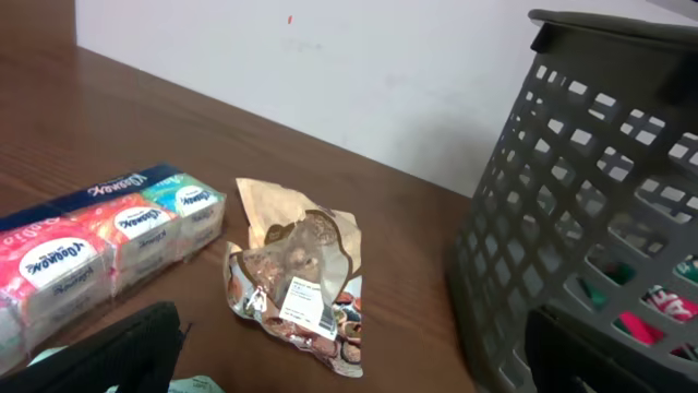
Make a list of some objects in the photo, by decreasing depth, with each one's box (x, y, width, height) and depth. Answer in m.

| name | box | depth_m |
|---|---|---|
| brown snack bag | [224, 179, 138, 198] | 0.302 |
| tissue pack | [142, 174, 83, 85] | 0.295 |
| tissue pack | [70, 193, 111, 102] | 0.246 |
| black plastic basket | [448, 10, 250, 382] | 0.210 |
| tissue pack | [0, 216, 113, 108] | 0.200 |

